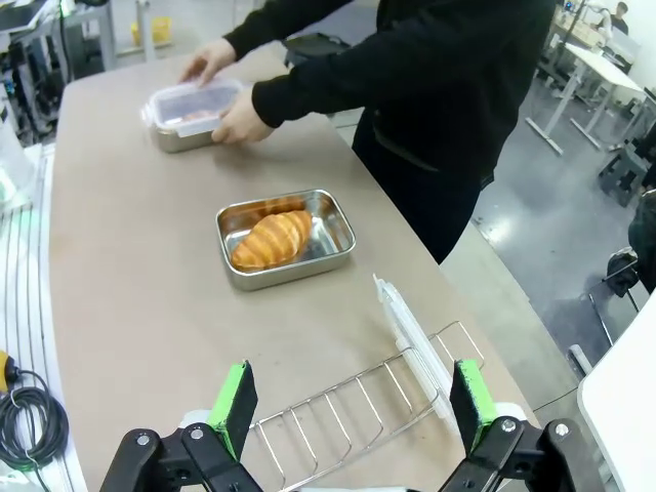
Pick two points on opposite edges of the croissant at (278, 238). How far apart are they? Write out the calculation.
Physical size ≈ 12.1 cm
Edge pixels: (233, 250), (310, 231)
Size in the image = √((310 − 233)² + (250 − 231)²) = 79 px
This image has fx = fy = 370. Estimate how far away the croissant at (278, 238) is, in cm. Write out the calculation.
Depth = focal length × physical size / size in the image = 370 × 12.1 / 79 = 56.7 cm
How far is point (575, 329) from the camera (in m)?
1.598
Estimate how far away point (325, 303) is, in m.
0.521
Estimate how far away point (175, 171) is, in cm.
62.6
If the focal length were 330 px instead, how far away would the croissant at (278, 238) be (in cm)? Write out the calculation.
Depth = focal length × physical size / size in the image = 330 × 12.1 / 79 = 50.5 cm
